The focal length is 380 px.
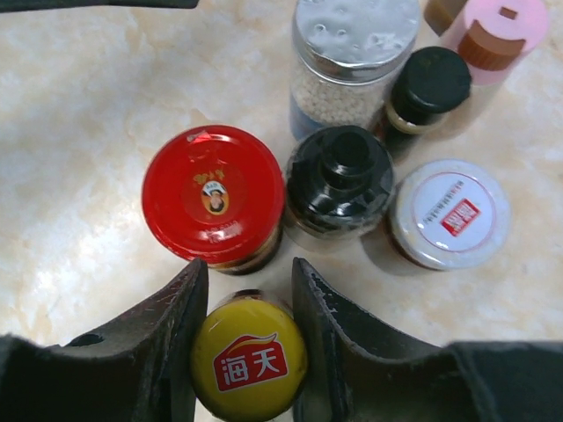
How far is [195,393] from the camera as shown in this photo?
0.325 feet

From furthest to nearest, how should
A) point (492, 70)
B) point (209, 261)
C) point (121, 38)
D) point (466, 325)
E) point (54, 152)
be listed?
point (121, 38) → point (54, 152) → point (466, 325) → point (492, 70) → point (209, 261)

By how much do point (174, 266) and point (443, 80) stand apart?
0.742ft

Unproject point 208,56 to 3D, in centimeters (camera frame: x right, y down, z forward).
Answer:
(-6.5, -13.8, 33.7)

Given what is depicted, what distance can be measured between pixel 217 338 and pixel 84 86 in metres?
0.317

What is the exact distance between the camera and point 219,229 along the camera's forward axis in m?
0.166

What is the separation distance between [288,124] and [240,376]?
25.4cm

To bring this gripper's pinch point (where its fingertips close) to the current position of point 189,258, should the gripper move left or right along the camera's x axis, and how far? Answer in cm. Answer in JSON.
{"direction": "left", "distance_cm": 2.9}

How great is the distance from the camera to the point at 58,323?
0.944 ft

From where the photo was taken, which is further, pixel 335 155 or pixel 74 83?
pixel 74 83

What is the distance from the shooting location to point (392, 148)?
28.0cm

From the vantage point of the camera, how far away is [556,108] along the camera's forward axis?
326 mm

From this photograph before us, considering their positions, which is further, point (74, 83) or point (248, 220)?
point (74, 83)

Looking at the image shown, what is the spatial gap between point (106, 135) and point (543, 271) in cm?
36.9

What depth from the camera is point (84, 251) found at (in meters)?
0.300

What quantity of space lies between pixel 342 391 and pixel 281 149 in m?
0.266

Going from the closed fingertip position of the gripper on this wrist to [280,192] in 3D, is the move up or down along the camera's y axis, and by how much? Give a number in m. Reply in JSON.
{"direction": "up", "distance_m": 0.030}

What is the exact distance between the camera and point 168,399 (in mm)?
74

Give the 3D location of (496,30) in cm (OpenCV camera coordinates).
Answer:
(12.1, -10.2, 22.0)

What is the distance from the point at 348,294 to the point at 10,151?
312 millimetres

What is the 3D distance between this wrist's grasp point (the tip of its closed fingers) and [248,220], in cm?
2.6

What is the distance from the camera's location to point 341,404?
0.217 ft

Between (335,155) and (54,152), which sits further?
(54,152)

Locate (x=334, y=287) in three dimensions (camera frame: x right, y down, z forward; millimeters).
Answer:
(41, 59, 295)

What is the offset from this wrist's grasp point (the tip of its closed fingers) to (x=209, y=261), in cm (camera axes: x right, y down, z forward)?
(-2.0, 0.1, 1.8)

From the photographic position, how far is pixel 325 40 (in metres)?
0.171

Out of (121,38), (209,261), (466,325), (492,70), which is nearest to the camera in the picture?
(209,261)
